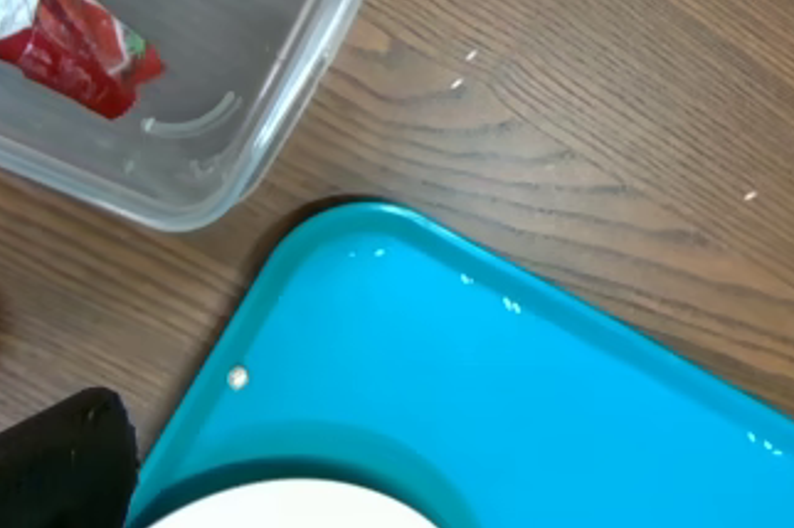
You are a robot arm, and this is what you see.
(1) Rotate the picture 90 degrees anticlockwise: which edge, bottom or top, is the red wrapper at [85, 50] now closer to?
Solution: Bottom
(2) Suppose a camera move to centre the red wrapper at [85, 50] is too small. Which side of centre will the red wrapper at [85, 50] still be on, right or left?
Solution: Left
